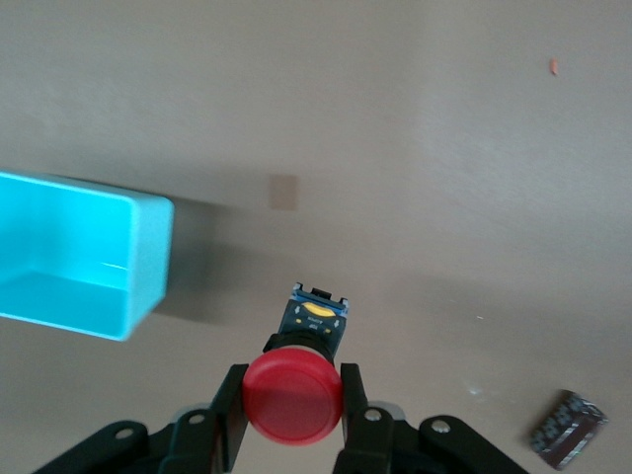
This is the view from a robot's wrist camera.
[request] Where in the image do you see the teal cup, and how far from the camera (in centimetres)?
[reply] No teal cup in view, so I can't say.
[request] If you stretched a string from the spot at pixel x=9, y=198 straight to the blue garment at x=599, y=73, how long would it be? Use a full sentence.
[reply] I don't see a blue garment.
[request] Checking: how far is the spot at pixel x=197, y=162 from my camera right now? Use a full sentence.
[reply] The distance between the lens and the spot at pixel x=197, y=162 is 32.1cm.
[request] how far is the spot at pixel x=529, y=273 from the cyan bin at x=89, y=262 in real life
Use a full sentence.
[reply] The estimated distance from the spot at pixel x=529, y=273 to the cyan bin at x=89, y=262 is 38.6cm.
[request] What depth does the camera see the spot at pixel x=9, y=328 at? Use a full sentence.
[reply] In camera coordinates, the spot at pixel x=9, y=328 has a depth of 36.5cm.
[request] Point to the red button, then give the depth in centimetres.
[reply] x=293, y=398, 13.6cm
